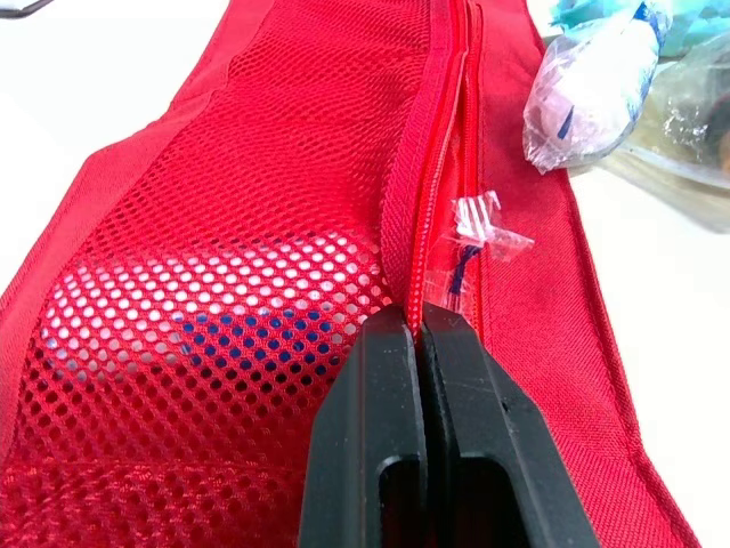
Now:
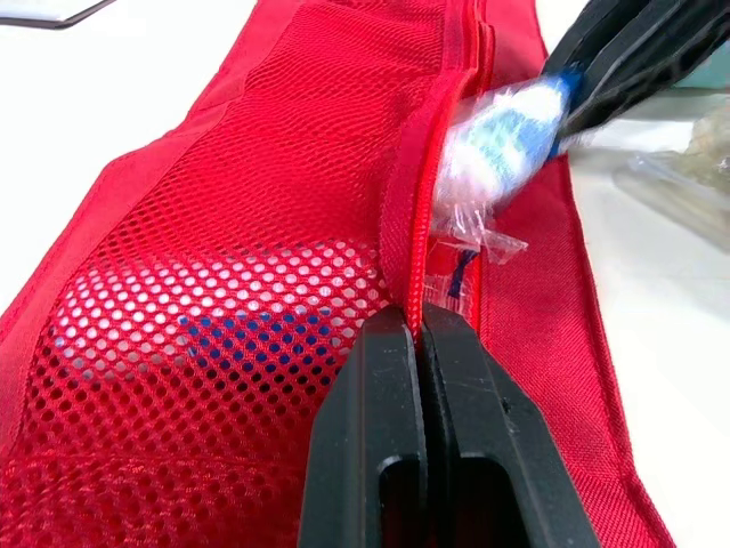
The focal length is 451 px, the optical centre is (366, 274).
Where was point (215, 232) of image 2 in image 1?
[213, 225]
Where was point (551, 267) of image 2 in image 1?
[557, 249]
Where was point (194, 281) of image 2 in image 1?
[190, 276]
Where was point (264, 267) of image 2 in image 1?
[262, 262]
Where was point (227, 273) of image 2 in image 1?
[224, 268]
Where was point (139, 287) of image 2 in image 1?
[133, 283]
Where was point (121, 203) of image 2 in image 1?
[111, 198]
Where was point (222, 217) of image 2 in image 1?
[220, 209]
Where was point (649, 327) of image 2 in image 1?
[659, 306]
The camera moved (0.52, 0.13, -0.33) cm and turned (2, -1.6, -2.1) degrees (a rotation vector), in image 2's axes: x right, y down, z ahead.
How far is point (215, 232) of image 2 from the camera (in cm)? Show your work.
Match in image 1: (213, 225)
Lens distortion: small
With the camera's turn undone = (213, 225) rotated by (-2, 1.6, 2.1) degrees = (229, 236)
Shift in x = 229 − 215 = 14 px
Pixels from centre = 229 − 366 = -137 px
Depth = (focal length × move right − pixels from centre × move ahead) ÷ shift = (451 × 0.52 − (-137) × (-0.33)) ÷ 14 = (234.52 − 45.21) ÷ 14 = 189.31 ÷ 14 = 13.5 cm
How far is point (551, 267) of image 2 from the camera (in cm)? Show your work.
Match in image 1: (557, 249)
Lens distortion: small
With the camera's turn undone = (557, 249) rotated by (-2, 1.6, 2.1) degrees = (572, 272)
Shift in x = 572 − 551 = 21 px
Pixels from centre = 572 − 366 = 206 px
Depth = (focal length × move right − pixels from centre × move ahead) ÷ shift = (451 × 0.52 − 206 × (-0.33)) ÷ 21 = (234.52 − (-67.98)) ÷ 21 = 302.5 ÷ 21 = 14.4 cm
